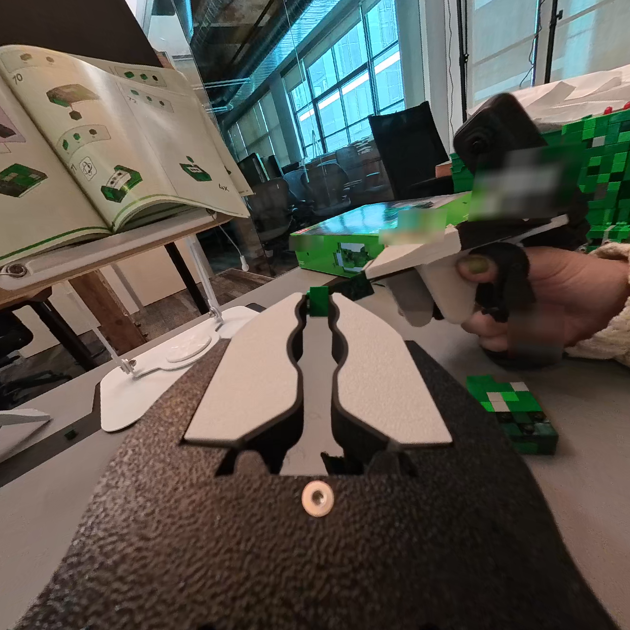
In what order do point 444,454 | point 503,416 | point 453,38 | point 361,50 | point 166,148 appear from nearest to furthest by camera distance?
point 444,454, point 503,416, point 166,148, point 453,38, point 361,50

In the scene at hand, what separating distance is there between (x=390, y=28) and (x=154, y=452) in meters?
5.411

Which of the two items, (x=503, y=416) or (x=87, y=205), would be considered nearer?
(x=503, y=416)

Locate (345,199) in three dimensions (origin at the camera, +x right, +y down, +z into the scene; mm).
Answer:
(404, -1535, 3517)

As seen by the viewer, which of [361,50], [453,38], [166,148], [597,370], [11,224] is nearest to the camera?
[597,370]

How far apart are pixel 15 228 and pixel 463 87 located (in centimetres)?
332.4

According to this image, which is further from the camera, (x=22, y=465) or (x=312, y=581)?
(x=22, y=465)

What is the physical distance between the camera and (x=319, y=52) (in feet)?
14.982

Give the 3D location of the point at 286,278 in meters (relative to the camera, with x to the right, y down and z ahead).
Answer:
(-0.060, -0.077, 0.556)

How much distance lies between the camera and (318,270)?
1.719ft

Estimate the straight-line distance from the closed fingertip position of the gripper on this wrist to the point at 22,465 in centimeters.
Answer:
34.9

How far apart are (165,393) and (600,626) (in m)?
0.095

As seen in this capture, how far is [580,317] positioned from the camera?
0.177m

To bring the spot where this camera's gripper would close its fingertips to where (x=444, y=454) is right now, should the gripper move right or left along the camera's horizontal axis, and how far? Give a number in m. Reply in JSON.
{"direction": "right", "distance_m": 0.029}

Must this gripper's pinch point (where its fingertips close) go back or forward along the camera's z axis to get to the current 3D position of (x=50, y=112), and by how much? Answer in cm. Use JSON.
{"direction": "forward", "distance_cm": 9.5}

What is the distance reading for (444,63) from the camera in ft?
10.732

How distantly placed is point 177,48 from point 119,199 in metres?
3.214

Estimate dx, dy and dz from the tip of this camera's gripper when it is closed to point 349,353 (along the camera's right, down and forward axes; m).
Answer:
(0.011, 0.022, -0.054)

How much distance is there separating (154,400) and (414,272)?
297mm

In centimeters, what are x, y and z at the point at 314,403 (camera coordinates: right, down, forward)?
(0.0, 7.7, 22.9)

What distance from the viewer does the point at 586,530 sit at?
4.65 inches

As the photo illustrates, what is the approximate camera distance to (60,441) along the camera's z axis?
27.9 cm

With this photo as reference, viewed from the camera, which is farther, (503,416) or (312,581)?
(503,416)

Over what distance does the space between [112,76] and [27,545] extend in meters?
0.432

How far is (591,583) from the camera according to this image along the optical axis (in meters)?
0.105

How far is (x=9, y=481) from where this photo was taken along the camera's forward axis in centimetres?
24.6

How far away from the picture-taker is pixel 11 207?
0.217m
